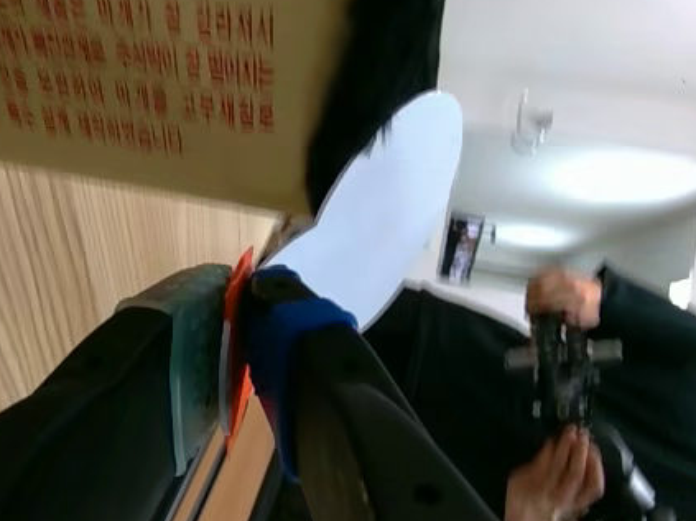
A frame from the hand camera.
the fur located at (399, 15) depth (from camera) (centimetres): 11.5
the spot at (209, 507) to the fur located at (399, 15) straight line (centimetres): 42.3
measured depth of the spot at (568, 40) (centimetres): 209.7
